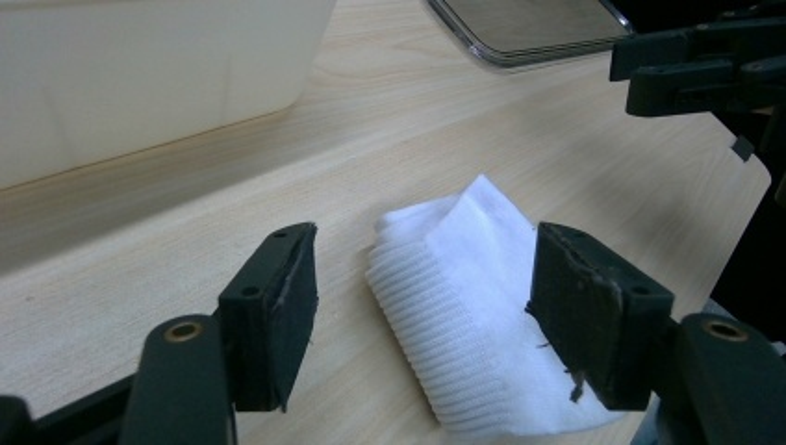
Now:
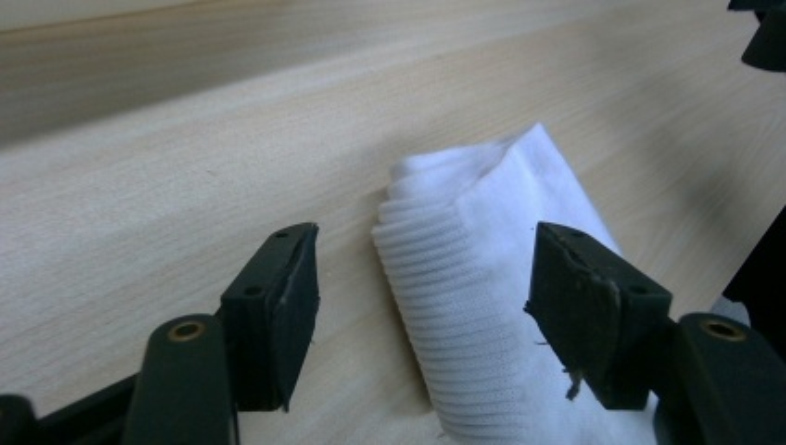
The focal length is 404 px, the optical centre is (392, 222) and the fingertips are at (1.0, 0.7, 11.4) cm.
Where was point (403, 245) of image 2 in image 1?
[389, 277]
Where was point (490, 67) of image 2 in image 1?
[448, 144]
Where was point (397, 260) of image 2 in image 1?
[386, 291]
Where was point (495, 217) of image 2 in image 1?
[458, 247]
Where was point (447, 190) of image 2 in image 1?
[418, 232]
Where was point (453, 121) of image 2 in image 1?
[424, 187]
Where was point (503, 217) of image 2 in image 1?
[464, 246]
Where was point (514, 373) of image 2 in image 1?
[496, 368]
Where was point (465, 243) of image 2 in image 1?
[437, 268]
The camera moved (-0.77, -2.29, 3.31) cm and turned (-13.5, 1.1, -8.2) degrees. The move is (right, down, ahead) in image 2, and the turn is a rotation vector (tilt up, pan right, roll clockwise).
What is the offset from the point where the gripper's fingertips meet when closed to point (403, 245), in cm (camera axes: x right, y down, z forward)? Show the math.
In image 1: (389, 277)
Lens distortion: small
Corrected for the turn = (389, 277) rotated by (13.5, -1.1, 8.2) degrees = (380, 180)
Shift in y = 180 - 245 = -65 px
Pixels from centre = 180 - 222 = -42 px
Depth = (focal length * move down - pixels from centre * move ahead) / shift = (404 * (-2.29) - (-42) * 3.31) / (-65) = (-925.16 - (-139.02)) / (-65) = -786.14 / (-65) = 12.1 cm
Right of the camera = (x - centre x) * depth / focal length = (403 - 392) * 12.1 / 404 = 0.3 cm
Down from the camera = (y - centre y) * depth / focal length = (245 - 222) * 12.1 / 404 = 0.7 cm
Offset = (right, down, depth) - fingertips = (0.3, 0.7, 12.1) - (1.0, 0.7, 11.4) = (-0.7, 0.0, 0.7) cm
Would closing now pinch that exact spot? maybe
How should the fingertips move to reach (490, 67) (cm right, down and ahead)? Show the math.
In image 1: (448, 144)
Lens distortion: small
Corrected for the turn = (448, 144) rotated by (13.5, -1.1, 8.2) degrees = (462, 48)
Shift in x = 462 - 490 = -28 px
Pixels from centre = 462 - 392 = 70 px
Depth = (focal length * move right - pixels from centre * move ahead) / shift = (404 * (-0.77) - 70 * 3.31) / (-28) = (-311.08 - 231.7) / (-28) = -542.78 / (-28) = 19.4 cm
Right of the camera = (x - centre x) * depth / focal length = (490 - 392) * 19.4 / 404 = 4.7 cm
Down from the camera = (y - centre y) * depth / focal length = (67 - 222) * 19.4 / 404 = -7.4 cm
Offset = (right, down, depth) - fingertips = (4.7, -7.4, 19.4) - (1.0, 0.7, 11.4) = (3.7, -8.1, 8.0) cm
Would closing now pinch that exact spot? no
